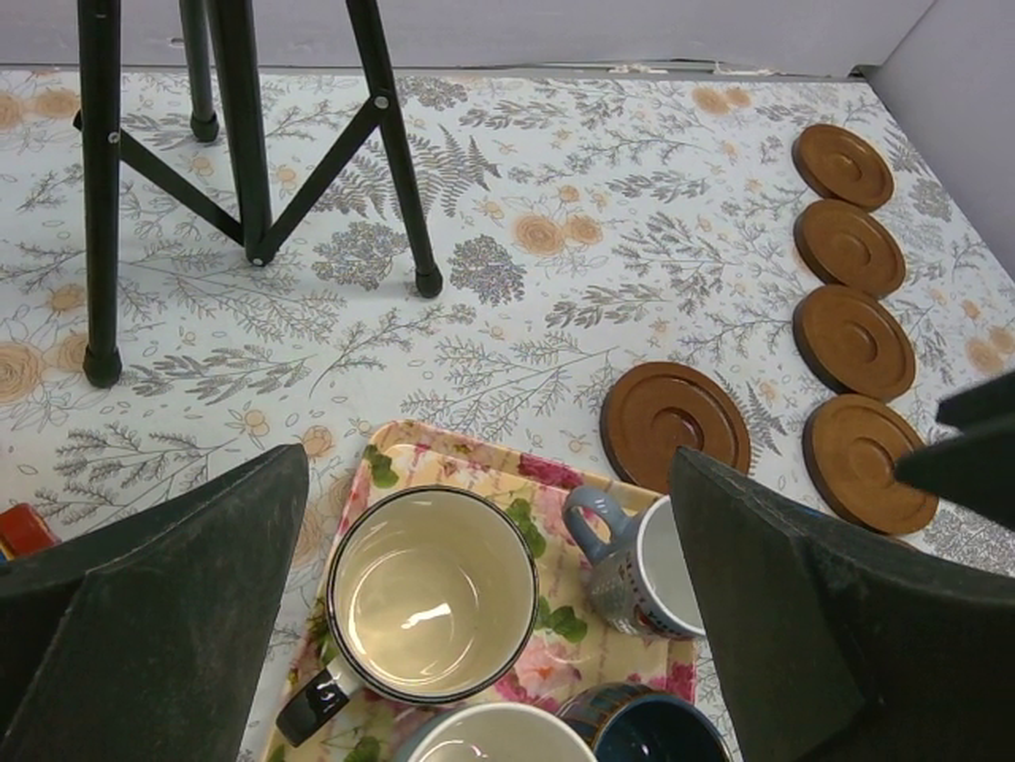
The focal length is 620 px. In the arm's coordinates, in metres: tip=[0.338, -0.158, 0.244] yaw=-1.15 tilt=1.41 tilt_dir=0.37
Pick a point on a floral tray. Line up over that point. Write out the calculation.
Floral tray: at (576, 651)
Going straight down, the gripper lands at: (383, 617)
Offset right in the picture ~ 0.110 m
Offset up in the picture ~ -0.012 m
Picture right, in the arm's axes = (cos(yaw), sin(yaw)) = (cos(-1.15), sin(-1.15)) = (0.408, -0.913)
Picture up, in the arm's axes = (-sin(yaw), cos(yaw)) = (0.913, 0.408)
Move = offset right * picture right + offset up * picture up = 0.110 * (0.408, -0.913) + (-0.012) * (0.913, 0.408) = (0.034, -0.105) m
New position = tip + move = (0.338, -0.158) + (0.034, -0.105) = (0.372, -0.263) m
Distance to move = sqrt(0.034**2 + (-0.105)**2) = 0.110 m
Lined up before the move (within 0.02 m)? 0.110 >= 0.02, so no
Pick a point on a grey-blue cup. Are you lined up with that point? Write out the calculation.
Grey-blue cup: at (639, 586)
Going straight down, the gripper lands at: (383, 617)
Offset right in the picture ~ 0.109 m
Offset up in the picture ~ 0.006 m
Picture right, in the arm's axes = (cos(yaw), sin(yaw)) = (cos(-1.15), sin(-1.15)) = (0.408, -0.913)
Picture up, in the arm's axes = (-sin(yaw), cos(yaw)) = (0.913, 0.408)
Move = offset right * picture right + offset up * picture up = 0.109 * (0.408, -0.913) + 0.006 * (0.913, 0.408) = (0.050, -0.097) m
New position = tip + move = (0.338, -0.158) + (0.050, -0.097) = (0.388, -0.255) m
Distance to move = sqrt(0.050**2 + (-0.097)**2) = 0.109 m
Lined up (within 0.02 m)? 0.109 >= 0.02, so no
